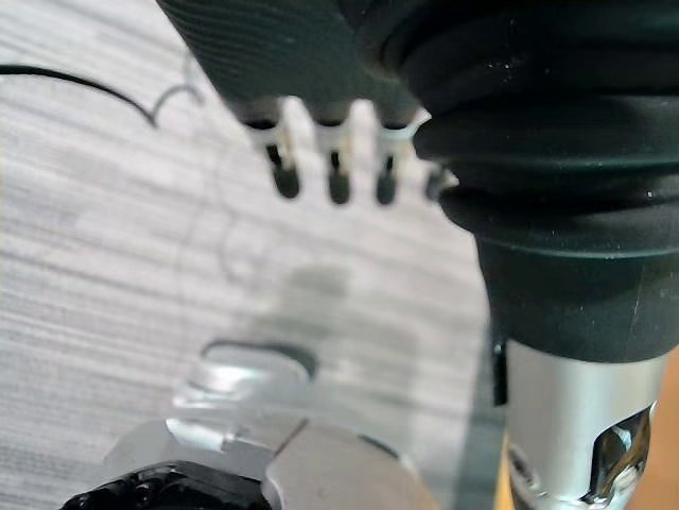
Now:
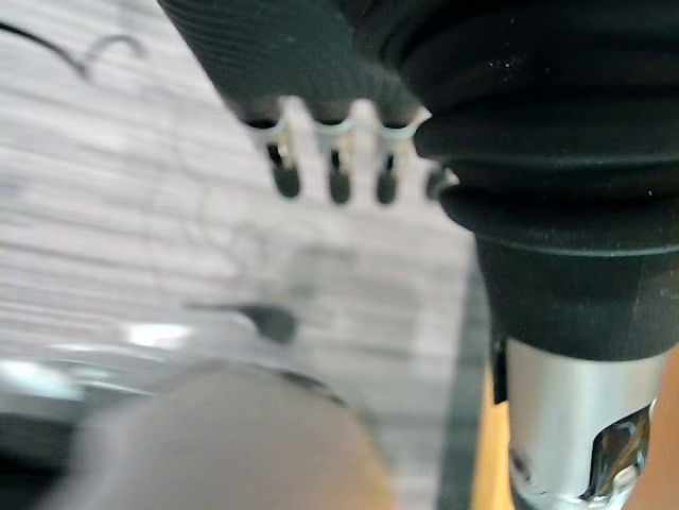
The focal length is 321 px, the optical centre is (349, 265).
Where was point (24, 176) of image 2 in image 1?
[80, 206]
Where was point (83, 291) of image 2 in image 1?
[121, 317]
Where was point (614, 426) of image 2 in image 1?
on the gripper
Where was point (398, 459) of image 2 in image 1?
out of view
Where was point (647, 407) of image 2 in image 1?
on the gripper
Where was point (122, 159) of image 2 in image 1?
[171, 196]
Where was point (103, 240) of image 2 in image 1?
[145, 270]
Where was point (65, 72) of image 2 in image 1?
[127, 113]
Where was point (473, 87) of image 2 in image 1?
on the gripper
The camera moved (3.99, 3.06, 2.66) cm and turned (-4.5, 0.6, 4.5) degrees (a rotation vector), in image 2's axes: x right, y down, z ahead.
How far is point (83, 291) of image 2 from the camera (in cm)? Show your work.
Match in image 1: (121, 317)
Lens distortion: small
With the camera's turn undone = (121, 317) rotated by (4.5, -0.6, -4.5) degrees = (122, 309)
Parallax in x = 122 - 83 = 39 px
Pixels from centre = 122 - 349 = -227 px
Depth = (focal length × move right - pixels from centre × move ahead) / parallax = (321 × 3.99 - (-227) × 2.66) / 39 = (1280.79 - (-603.82)) / 39 = 1884.61 / 39 = 48.3 cm
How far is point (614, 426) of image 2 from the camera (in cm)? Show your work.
Match in image 1: it moves with the camera, so can't triangulate
Depth ≈ 7.2 cm
